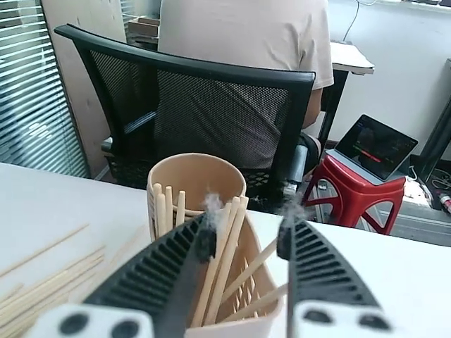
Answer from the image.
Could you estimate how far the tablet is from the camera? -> 116.7 cm
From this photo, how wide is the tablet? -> 16.7 cm
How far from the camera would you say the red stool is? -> 113.8 cm
